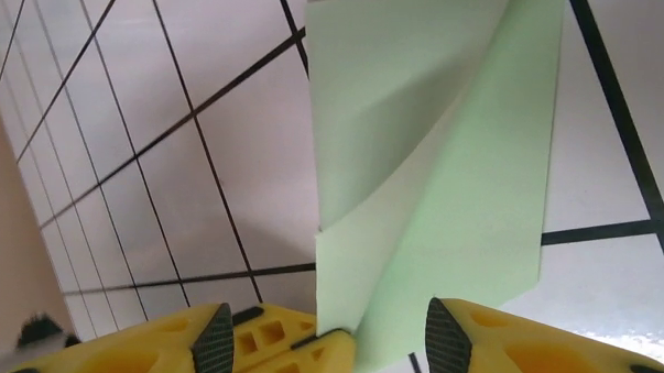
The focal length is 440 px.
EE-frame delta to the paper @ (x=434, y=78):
Right: 3.6cm, up: 3.3cm and forward: 7.6cm
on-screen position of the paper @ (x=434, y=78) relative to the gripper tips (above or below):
Above
